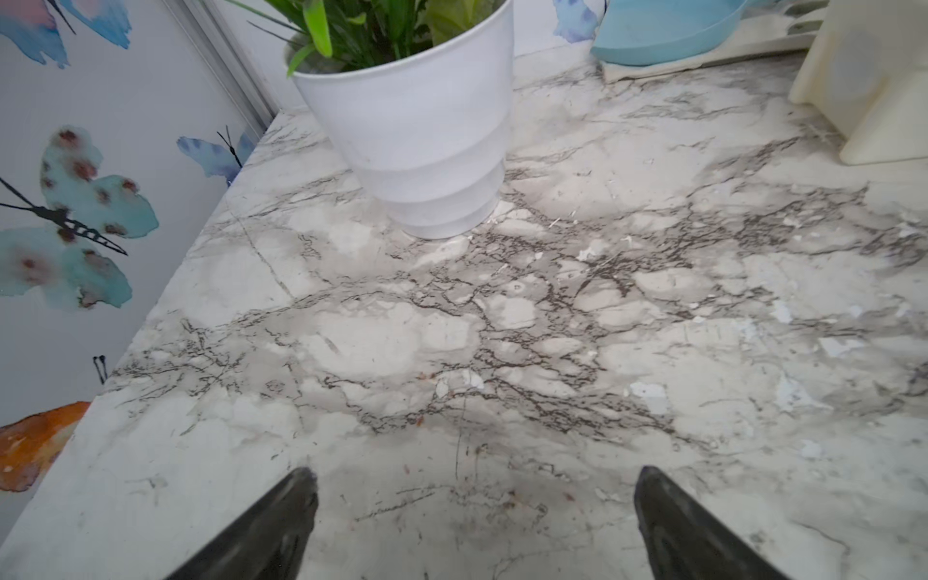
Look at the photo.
Q1. Is the white plant pot at pixel (417,140) within a radius of 240 mm around the gripper fingertips?
A: No
B: Yes
A1. B

